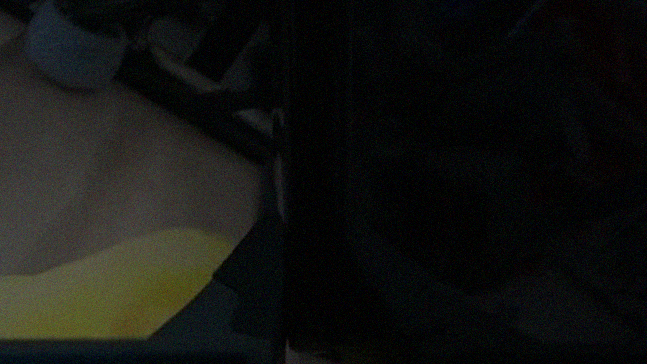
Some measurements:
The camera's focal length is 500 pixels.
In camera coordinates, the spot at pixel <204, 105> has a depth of 62.5 cm.
